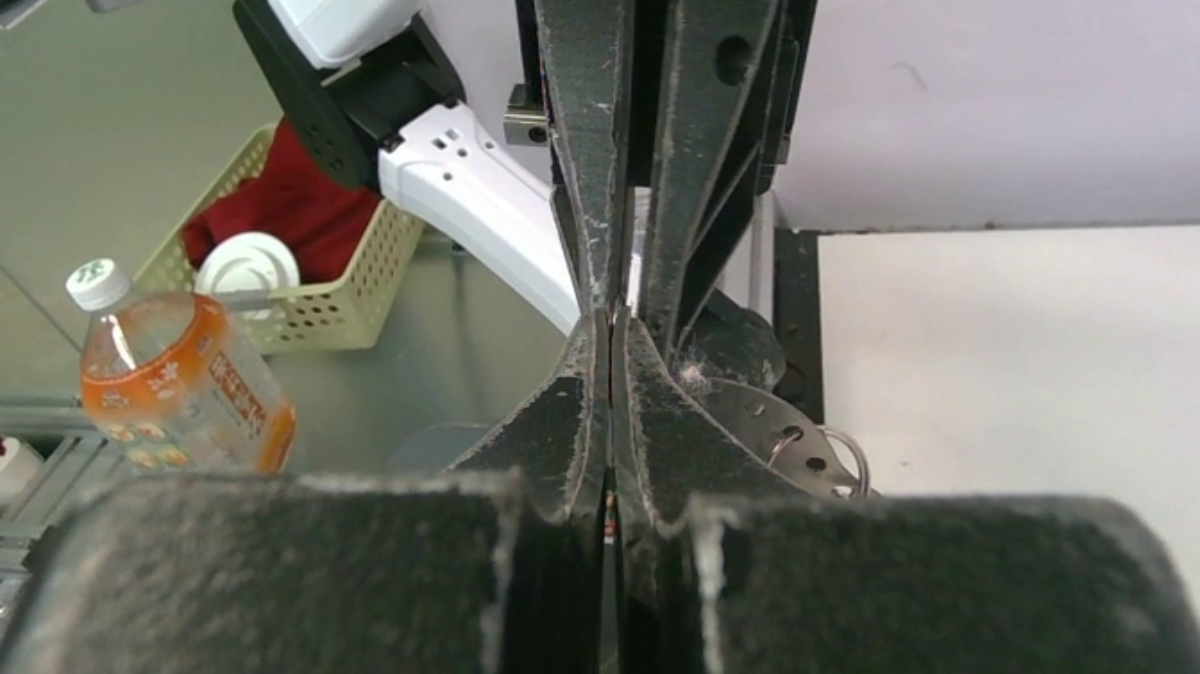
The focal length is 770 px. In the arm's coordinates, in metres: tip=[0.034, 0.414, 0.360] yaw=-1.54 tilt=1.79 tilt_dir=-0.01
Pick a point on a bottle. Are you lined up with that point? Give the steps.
Bottle: pixel (183, 397)
Spot straight below the gripper: below the picture
Offset right in the picture ≈ -0.314 m
Offset up in the picture ≈ 0.213 m
Picture right, in the arm's axes = (cos(yaw), sin(yaw)) = (cos(-1.54), sin(-1.54)) = (0.031, -1.000)
Picture up, in the arm's axes = (-sin(yaw), cos(yaw)) = (1.000, 0.031)
Move = offset right · picture right + offset up · picture up = -0.314 · (0.031, -1.000) + 0.213 · (1.000, 0.031) = (0.203, 0.321) m
Goal = tip + move = (0.034, 0.414) + (0.203, 0.321) = (0.237, 0.735) m
Length of the move = √(0.203² + 0.321²) = 0.380 m
Lined up (within 0.02 m)? 0.380 ≥ 0.02, so no
